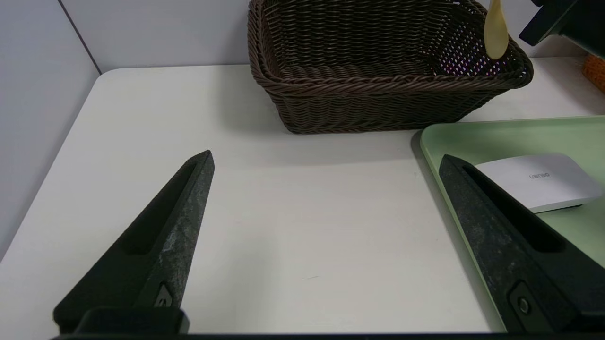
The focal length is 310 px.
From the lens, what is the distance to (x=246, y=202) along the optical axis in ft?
1.044

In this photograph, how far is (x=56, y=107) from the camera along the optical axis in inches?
14.22

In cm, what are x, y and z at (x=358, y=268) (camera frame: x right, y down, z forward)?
(5.2, 8.8, 27.7)

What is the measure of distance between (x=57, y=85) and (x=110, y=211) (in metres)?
0.187

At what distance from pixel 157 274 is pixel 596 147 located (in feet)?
1.682

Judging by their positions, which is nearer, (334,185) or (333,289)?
(333,289)

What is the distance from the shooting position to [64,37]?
38.6 cm

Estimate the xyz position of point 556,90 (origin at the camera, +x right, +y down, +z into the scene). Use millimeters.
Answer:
(388, -125, 460)

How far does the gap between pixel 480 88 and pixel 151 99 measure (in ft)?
1.323

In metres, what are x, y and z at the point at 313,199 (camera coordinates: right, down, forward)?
(0.012, 0.029, 0.323)

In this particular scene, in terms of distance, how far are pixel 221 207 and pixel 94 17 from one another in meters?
0.321

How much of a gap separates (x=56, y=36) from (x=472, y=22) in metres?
0.522

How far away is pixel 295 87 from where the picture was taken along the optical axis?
28.2 centimetres

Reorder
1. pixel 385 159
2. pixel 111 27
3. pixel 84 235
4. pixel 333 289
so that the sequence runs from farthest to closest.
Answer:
pixel 111 27, pixel 385 159, pixel 84 235, pixel 333 289

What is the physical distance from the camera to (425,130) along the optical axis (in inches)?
14.63

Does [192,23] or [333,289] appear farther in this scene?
[192,23]

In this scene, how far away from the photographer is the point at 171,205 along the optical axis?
0.288 ft

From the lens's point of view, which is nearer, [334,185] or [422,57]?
[334,185]

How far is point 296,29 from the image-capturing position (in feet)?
1.371

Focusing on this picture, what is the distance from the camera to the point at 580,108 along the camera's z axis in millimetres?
435

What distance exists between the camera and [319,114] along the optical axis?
34.0cm

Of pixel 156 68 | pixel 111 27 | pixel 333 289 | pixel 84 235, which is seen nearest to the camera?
pixel 333 289

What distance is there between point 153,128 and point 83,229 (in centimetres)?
14.4
